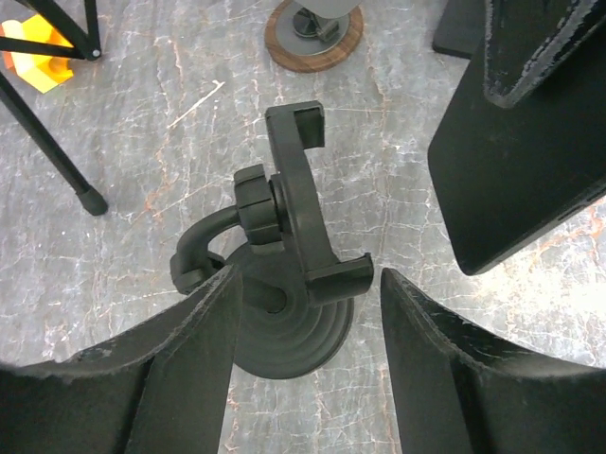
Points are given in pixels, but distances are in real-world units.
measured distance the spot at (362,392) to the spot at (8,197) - 39 centimetres
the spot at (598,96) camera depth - 9 centimetres
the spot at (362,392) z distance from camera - 29 centimetres
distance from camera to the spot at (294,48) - 38 centimetres
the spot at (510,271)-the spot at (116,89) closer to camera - The spot at (510,271)
